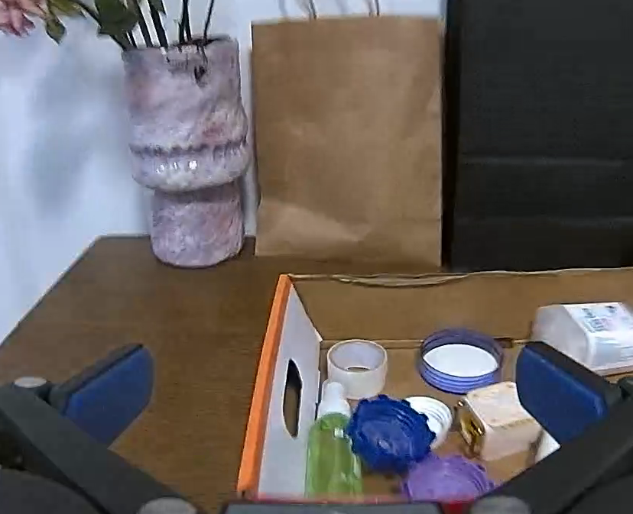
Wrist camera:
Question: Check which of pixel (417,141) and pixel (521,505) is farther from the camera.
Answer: Pixel (417,141) is further away.

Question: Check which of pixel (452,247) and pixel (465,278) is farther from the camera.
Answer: Pixel (452,247) is further away.

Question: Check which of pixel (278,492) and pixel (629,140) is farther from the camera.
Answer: Pixel (629,140) is further away.

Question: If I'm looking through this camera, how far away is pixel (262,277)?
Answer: About 599 mm.

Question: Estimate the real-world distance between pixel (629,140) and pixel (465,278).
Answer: roughly 258 mm

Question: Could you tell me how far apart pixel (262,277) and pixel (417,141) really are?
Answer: About 216 mm.

